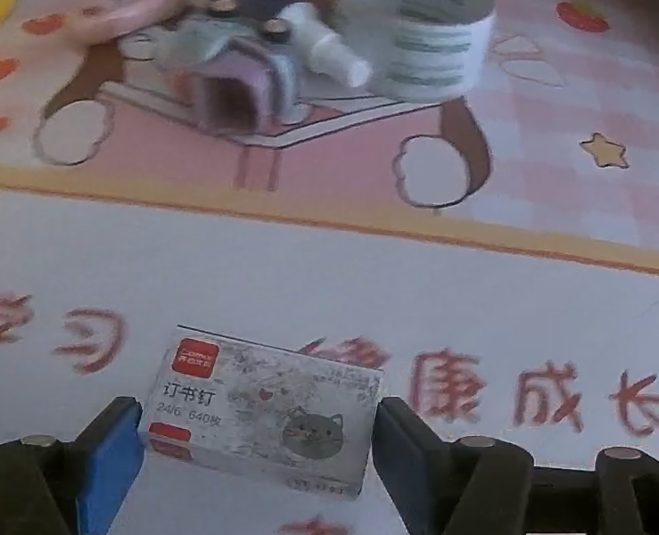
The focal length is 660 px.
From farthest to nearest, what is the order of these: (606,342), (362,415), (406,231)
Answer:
(406,231), (606,342), (362,415)

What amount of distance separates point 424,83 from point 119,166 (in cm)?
14.5

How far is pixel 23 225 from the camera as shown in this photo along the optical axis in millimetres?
246

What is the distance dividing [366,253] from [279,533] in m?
0.111

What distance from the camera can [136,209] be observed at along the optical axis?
25.7 centimetres

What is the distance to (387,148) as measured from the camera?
0.292 m

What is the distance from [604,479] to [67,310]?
193 mm

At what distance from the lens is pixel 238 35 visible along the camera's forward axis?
0.889 feet

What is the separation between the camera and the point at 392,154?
0.290 m

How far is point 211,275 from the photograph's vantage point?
0.240 metres

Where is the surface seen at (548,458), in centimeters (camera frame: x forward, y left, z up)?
(20.8, -7.4, -6.3)

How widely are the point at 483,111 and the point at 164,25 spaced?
177 millimetres

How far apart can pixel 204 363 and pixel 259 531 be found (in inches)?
2.66

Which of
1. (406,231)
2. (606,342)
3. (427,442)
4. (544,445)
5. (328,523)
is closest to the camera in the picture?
(427,442)

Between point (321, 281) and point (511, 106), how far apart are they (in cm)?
15.1

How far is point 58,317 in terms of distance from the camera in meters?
0.222

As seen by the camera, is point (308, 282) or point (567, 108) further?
point (567, 108)

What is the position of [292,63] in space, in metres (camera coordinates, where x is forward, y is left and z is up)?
(0.272, 0.015, 0.086)

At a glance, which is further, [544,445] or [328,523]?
[544,445]

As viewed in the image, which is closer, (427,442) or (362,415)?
(427,442)

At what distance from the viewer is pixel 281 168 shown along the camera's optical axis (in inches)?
10.94

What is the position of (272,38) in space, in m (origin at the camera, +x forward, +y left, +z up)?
(0.269, 0.023, 0.096)

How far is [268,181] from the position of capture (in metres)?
0.272
